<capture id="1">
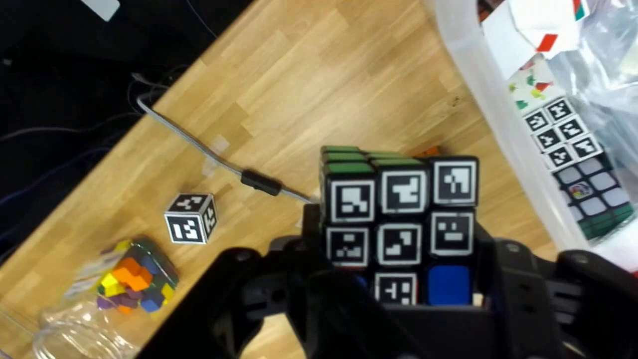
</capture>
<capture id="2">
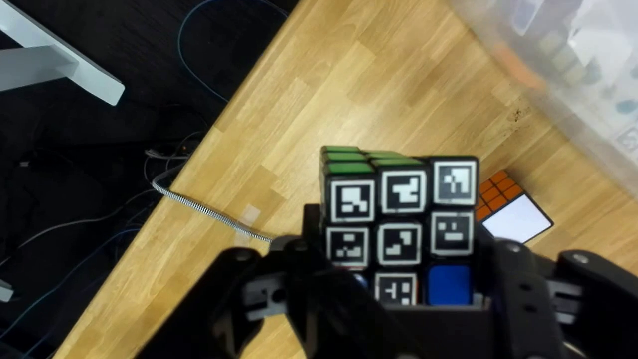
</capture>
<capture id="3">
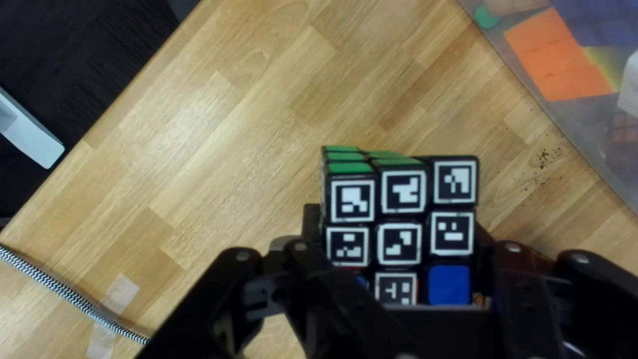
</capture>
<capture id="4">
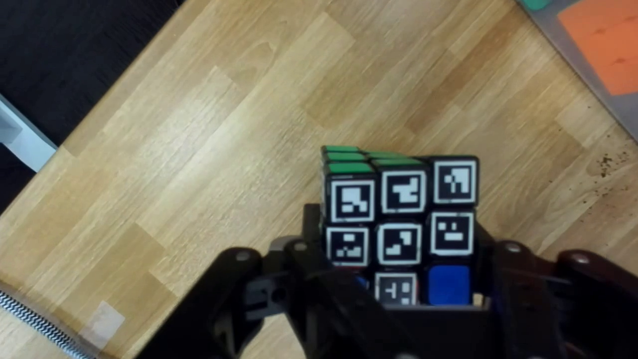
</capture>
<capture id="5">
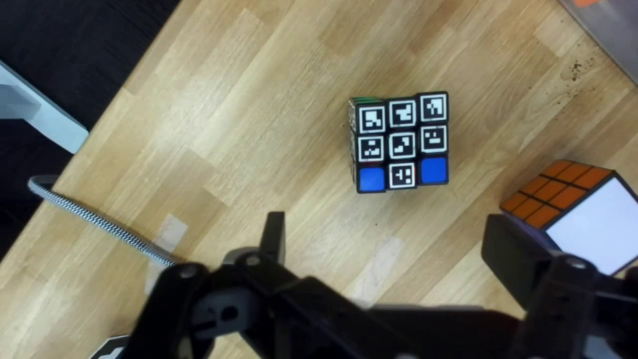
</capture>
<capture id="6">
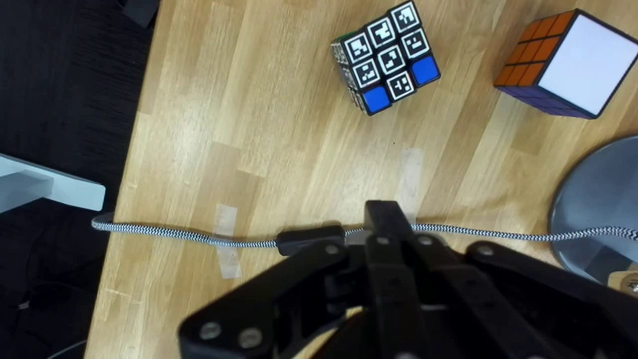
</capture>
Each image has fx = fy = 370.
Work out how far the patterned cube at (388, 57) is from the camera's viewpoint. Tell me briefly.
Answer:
24.5 centimeters or so.
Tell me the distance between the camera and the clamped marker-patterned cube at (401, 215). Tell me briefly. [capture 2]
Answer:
That's 13.5 centimeters.
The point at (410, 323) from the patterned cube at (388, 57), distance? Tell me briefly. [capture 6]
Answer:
Roughly 20.3 centimeters.
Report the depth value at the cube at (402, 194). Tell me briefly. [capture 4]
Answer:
13.2 centimeters.
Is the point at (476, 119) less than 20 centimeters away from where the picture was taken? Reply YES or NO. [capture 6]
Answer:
NO
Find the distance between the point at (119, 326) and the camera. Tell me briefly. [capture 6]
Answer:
Roughly 35.2 centimeters from the viewpoint.
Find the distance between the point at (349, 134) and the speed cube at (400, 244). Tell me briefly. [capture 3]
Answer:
About 13.5 centimeters, straight-line.
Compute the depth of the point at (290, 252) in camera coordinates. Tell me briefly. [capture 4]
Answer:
It's roughly 12.0 centimeters from the lens.
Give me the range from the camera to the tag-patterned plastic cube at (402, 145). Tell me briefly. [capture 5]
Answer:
It's roughly 21.8 centimeters from the lens.
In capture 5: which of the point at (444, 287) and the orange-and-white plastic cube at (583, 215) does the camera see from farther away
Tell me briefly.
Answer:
It would be the point at (444, 287).
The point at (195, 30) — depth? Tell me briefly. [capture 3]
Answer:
The point at (195, 30) sits about 24.9 centimeters away.
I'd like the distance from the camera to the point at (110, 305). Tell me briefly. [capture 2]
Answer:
53.0 centimeters, roughly.
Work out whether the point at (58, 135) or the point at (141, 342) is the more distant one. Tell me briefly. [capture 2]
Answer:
It's the point at (58, 135).
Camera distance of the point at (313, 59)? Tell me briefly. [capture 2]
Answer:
Depth: 37.8 centimeters.
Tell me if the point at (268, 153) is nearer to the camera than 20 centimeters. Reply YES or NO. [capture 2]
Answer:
NO
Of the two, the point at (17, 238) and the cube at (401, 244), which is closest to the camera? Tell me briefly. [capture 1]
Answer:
The cube at (401, 244) is closer.
